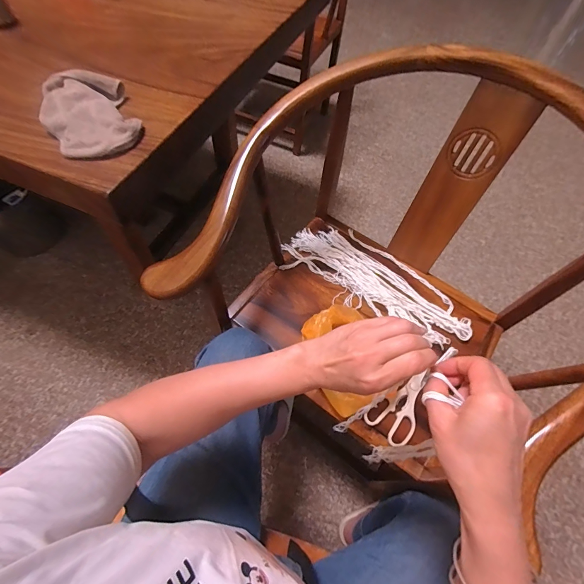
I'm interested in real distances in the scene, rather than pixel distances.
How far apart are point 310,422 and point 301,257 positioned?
21.73 inches

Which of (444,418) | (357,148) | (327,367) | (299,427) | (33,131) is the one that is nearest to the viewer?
(444,418)

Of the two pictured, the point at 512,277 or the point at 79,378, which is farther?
the point at 512,277

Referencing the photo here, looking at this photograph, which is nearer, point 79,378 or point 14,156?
point 14,156

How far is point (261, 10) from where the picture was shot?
0.735m

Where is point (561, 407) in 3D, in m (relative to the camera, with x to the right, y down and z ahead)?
(0.324, 0.139, 0.397)

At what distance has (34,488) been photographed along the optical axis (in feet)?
0.747

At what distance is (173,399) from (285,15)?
0.845 metres

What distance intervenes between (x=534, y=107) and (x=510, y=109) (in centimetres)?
3.3

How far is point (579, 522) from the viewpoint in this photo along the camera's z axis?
0.933m

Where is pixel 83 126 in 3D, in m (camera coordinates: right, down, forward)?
(-0.298, -0.236, 0.470)

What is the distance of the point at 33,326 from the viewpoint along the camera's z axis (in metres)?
1.236

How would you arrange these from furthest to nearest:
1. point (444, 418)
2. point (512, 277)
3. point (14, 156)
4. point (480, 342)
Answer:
point (512, 277), point (480, 342), point (14, 156), point (444, 418)

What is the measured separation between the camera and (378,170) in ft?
5.562

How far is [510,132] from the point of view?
0.564 meters

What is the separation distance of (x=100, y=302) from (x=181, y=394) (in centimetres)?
115.5

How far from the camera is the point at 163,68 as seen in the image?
2.027 feet

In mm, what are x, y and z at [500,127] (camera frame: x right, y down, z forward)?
(357, -283, 566)

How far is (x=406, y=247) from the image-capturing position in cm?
79.3

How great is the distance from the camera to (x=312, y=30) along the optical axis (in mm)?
1244

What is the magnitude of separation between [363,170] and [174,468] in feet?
5.247

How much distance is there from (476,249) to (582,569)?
1.084m

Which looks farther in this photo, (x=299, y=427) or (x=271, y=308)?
(x=299, y=427)
